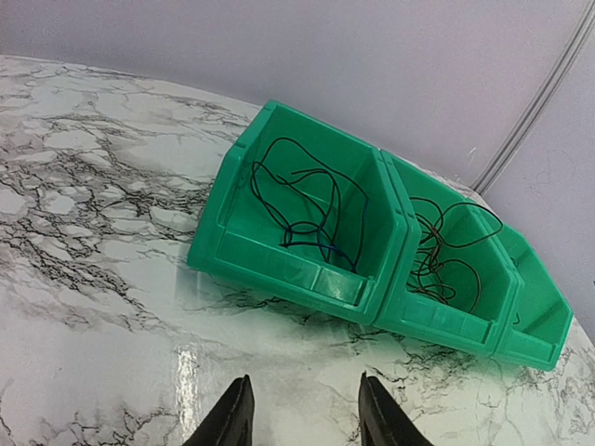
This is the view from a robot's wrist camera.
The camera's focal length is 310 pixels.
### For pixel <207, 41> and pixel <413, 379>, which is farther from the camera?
pixel <207, 41>

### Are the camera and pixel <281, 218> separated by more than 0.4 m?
no

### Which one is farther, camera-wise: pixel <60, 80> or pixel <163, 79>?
pixel <163, 79>

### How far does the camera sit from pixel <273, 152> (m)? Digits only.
0.305

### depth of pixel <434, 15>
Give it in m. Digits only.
0.465

